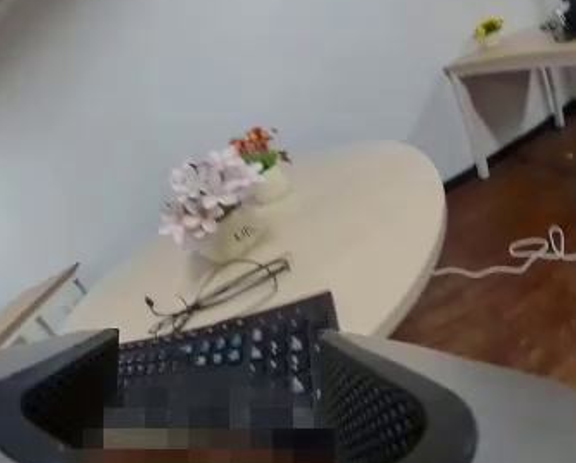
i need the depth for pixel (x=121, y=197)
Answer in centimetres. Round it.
138

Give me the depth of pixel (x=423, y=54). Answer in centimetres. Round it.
128

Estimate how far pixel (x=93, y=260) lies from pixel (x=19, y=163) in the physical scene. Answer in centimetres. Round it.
91

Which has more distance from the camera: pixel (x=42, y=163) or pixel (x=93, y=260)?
pixel (x=93, y=260)

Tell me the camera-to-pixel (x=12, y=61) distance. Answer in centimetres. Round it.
87

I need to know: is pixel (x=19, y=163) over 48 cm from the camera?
yes

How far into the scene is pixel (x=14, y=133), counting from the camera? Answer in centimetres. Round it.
107

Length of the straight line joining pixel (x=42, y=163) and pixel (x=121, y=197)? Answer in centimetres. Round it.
66

